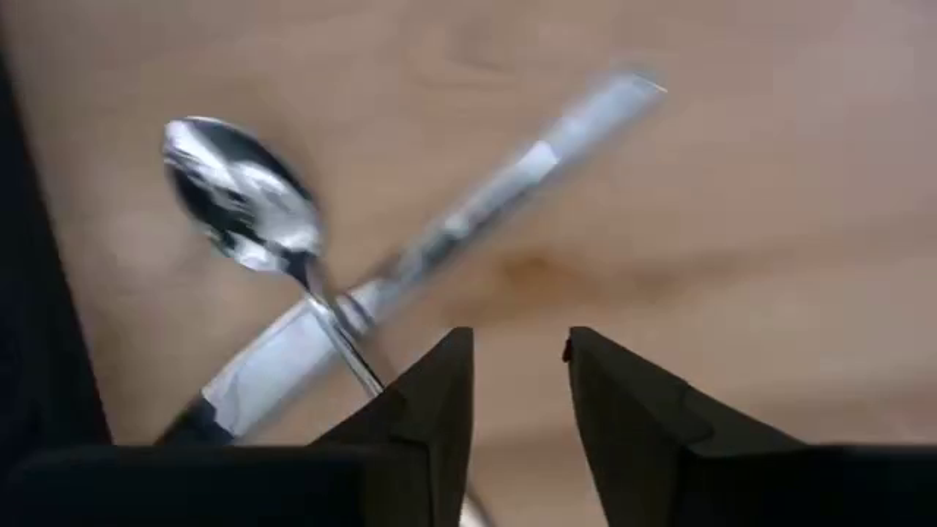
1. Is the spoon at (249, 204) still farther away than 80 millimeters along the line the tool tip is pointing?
no
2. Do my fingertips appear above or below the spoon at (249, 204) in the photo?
below
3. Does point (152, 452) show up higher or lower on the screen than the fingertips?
lower
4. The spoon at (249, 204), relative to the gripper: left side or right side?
left
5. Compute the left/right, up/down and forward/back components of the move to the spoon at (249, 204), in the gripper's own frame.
81 millimeters to the left, 23 millimeters up and 51 millimeters forward
